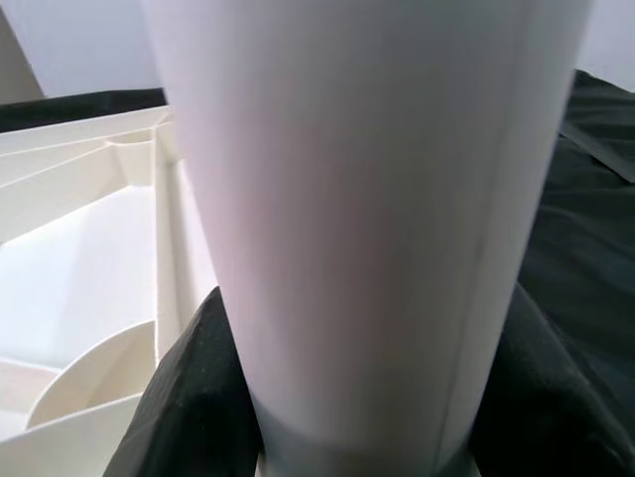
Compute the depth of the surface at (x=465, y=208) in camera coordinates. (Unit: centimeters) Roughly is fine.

around 5 centimeters

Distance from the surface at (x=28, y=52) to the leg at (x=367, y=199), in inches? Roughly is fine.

around 23 inches

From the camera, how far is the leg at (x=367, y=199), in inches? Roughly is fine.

around 2 inches

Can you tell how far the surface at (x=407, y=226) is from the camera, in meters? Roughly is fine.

around 0.05 meters

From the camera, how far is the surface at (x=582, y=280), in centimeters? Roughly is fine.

around 20 centimeters

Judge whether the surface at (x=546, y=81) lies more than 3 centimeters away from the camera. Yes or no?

yes

